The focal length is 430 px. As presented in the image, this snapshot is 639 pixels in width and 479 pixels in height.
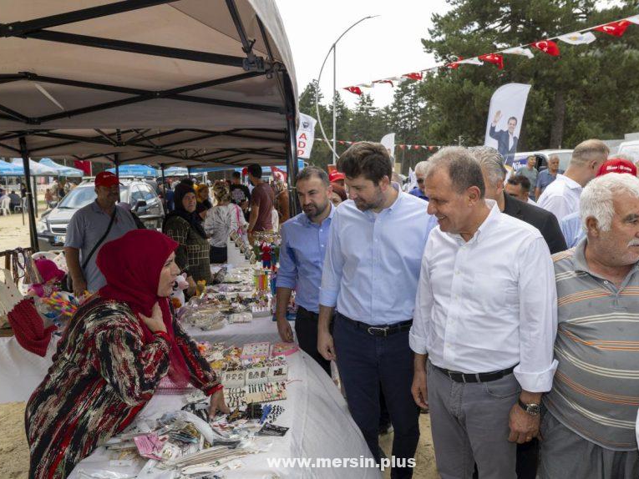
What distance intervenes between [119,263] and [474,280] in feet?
4.90

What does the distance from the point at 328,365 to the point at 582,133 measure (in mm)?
22977

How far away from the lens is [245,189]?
1084 cm

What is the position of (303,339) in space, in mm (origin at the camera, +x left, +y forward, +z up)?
(107, 2970, -681)

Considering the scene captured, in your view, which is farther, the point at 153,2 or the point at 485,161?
the point at 485,161

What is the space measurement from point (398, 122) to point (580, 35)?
64.9 m

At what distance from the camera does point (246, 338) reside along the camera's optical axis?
305 centimetres

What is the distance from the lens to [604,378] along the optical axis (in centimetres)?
156

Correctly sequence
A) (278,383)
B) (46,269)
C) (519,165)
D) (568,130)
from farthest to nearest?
(568,130) → (519,165) → (46,269) → (278,383)

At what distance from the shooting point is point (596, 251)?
1.61 m

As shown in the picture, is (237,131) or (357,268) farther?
(237,131)

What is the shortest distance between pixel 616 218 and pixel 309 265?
6.06 feet

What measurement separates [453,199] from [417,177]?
4.16 meters

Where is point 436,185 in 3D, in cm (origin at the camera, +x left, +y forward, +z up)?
(-48, 178, 22)

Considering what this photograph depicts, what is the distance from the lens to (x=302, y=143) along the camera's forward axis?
9243 mm

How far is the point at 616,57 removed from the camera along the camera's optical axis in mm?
18867

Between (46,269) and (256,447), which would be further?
(46,269)

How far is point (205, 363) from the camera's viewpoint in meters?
2.12

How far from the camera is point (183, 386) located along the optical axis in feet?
7.36

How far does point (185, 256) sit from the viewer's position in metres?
4.39

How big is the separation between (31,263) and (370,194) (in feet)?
10.6

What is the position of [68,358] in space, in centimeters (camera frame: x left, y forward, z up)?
(103, 182, -49)

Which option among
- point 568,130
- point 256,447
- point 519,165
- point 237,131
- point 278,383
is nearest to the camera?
point 256,447
